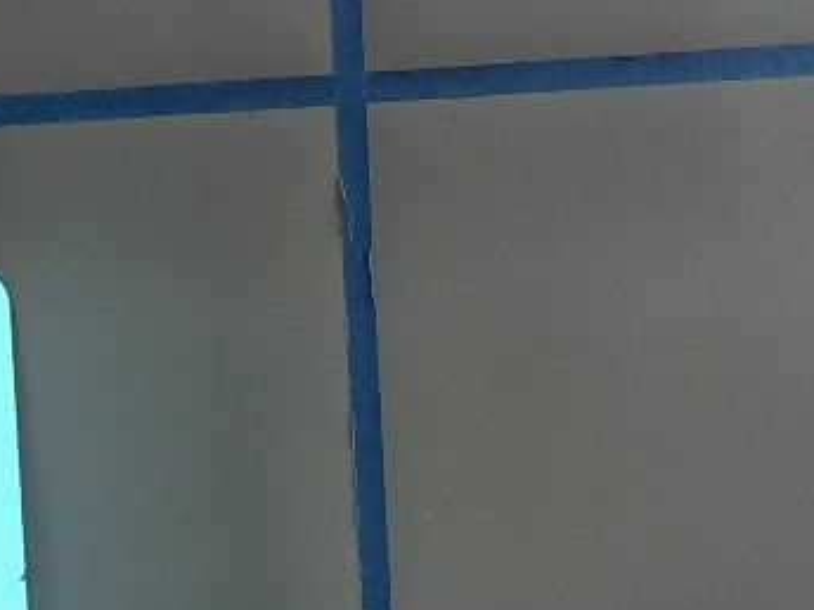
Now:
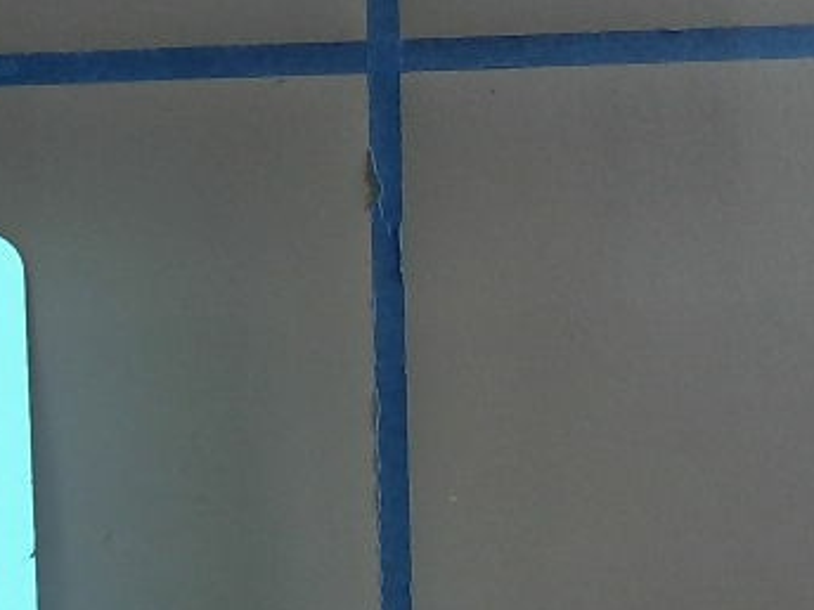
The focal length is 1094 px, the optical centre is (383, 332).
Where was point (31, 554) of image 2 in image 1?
[22, 576]
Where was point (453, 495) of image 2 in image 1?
[428, 510]
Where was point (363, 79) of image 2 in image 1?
[330, 111]
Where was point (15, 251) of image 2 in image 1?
[0, 285]
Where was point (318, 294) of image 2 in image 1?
[293, 318]
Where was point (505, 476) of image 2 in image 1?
[478, 490]
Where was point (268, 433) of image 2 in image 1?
[248, 454]
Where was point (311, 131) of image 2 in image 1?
[282, 162]
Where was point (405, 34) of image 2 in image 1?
[370, 67]
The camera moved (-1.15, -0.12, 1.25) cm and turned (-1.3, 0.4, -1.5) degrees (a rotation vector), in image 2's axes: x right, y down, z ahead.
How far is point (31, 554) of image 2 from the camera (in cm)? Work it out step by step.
Same point in image 1: (22, 576)
Lens distortion: small
Without the rotation = (22, 576) rotated by (1.3, -0.4, 1.5) degrees = (9, 541)
Shift in x = 9 - 31 = -22 px
Pixels from centre = 9 - 383 = -374 px
Depth = (focal length · move right - pixels from centre · move ahead) / shift = (1094 · (-1.15) - (-374) · 1.25) / (-22) = (-1258.1 - (-467.5)) / (-22) = -790.6 / (-22) = 35.9 cm
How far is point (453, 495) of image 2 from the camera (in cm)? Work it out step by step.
Same point in image 1: (428, 510)
Lens distortion: small
Without the rotation = (428, 510) rotated by (1.3, -0.4, 1.5) degrees = (416, 486)
Shift in x = 416 - 453 = -37 px
Pixels from centre = 416 - 383 = 33 px
Depth = (focal length · move right - pixels from centre · move ahead) / shift = (1094 · (-1.15) - 33 · 1.25) / (-37) = (-1258.1 - 41.25) / (-37) = -1299.35 / (-37) = 35.1 cm
